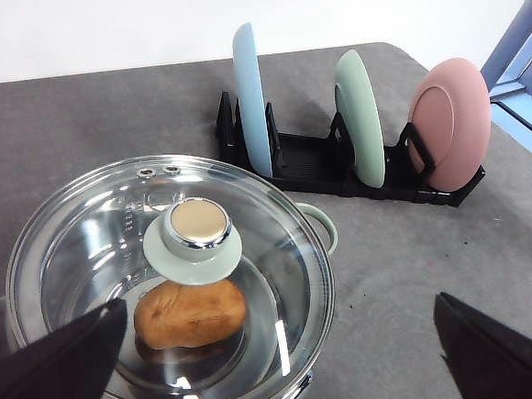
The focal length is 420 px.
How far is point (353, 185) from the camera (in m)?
0.64
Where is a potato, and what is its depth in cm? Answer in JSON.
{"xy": [176, 315], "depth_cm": 34.2}
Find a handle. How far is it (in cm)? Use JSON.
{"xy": [306, 208], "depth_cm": 43.1}
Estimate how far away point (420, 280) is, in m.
0.57
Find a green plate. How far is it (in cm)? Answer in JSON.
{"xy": [353, 92], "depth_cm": 52.6}
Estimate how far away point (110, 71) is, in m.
0.70
